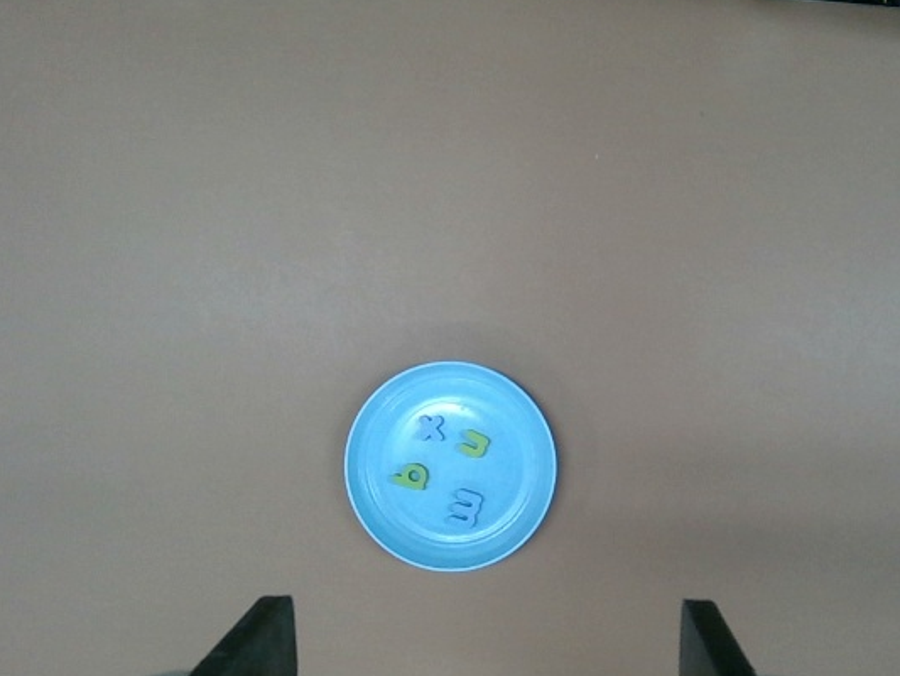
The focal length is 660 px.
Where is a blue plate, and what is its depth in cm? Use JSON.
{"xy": [450, 458], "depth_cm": 63.6}
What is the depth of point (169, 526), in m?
0.64
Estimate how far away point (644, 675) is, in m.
0.65
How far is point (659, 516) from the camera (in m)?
0.65
